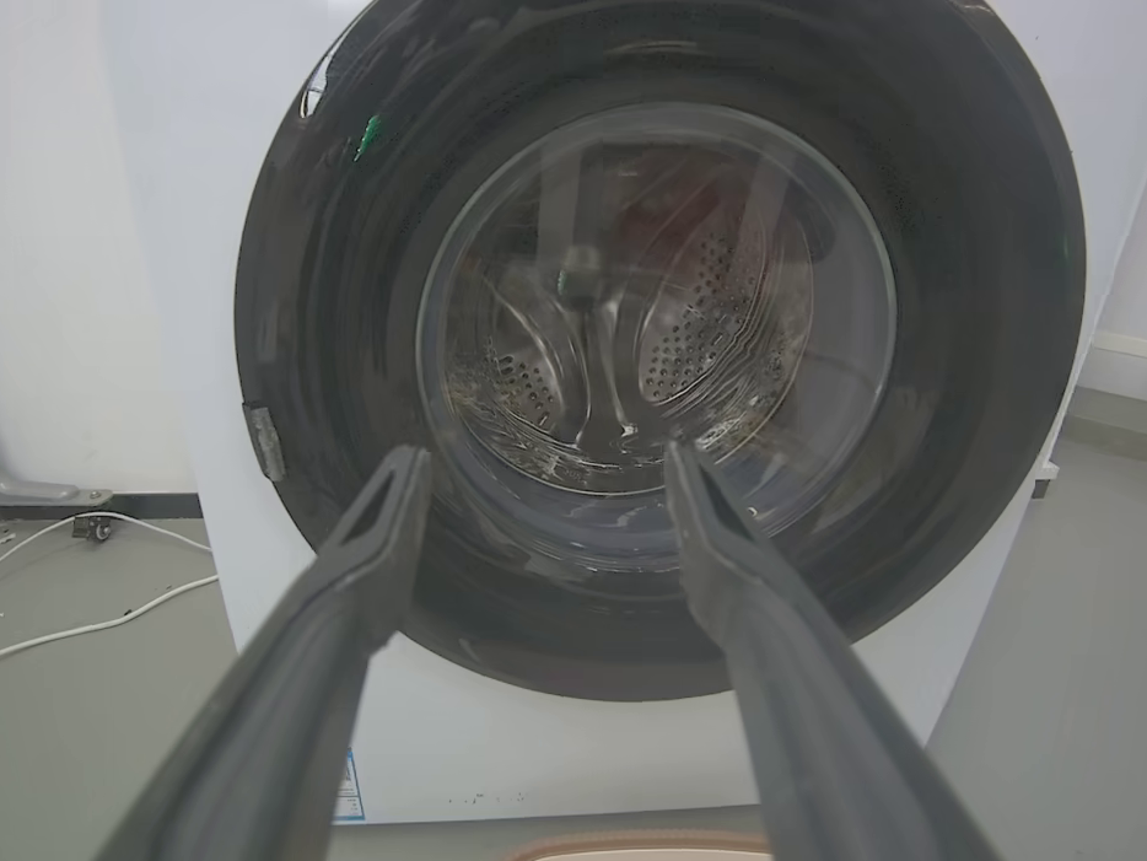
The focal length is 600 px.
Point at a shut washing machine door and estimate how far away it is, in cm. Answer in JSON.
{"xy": [958, 308], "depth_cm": 35.5}
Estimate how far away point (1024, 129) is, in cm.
30.2
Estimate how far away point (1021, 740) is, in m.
0.69
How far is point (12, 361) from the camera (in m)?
0.93
